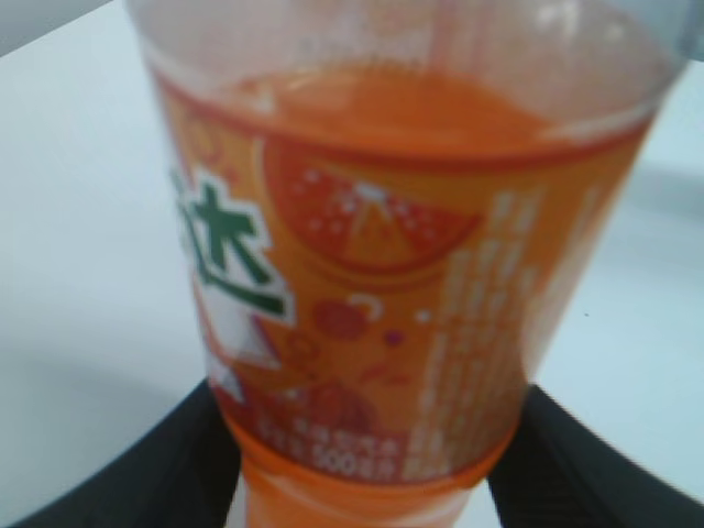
The camera's distance to the point at [649, 413] comes out to 223 millimetres.
From where the picture was taken, the point at [32, 162] is about 295 millimetres away.
The range from the camera to the point at [44, 233] is 260 millimetres.
The point at [527, 424] appears at a camera distance of 94 millimetres.
Straight-line distance, the point at [660, 413] to the point at [527, 424]: 166 millimetres.
The distance between the lens and the point at [617, 256] is 288 millimetres.
The point at [660, 413] has a depth from the camera of 224 millimetres.
The distance between the lens and the point at [222, 463] is 102 millimetres.
